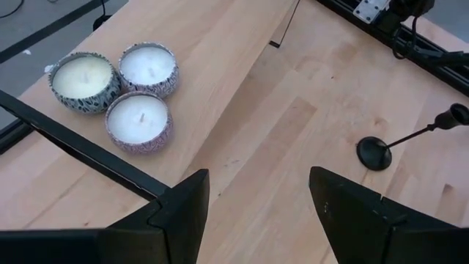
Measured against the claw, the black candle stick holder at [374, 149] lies right.
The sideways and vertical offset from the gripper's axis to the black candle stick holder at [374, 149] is 250mm right and 125mm down.
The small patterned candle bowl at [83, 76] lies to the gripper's left.
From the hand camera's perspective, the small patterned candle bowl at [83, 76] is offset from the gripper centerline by 29mm up.
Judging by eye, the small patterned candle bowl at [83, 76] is 238mm from the camera.
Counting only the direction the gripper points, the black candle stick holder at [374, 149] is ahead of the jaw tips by 315mm.
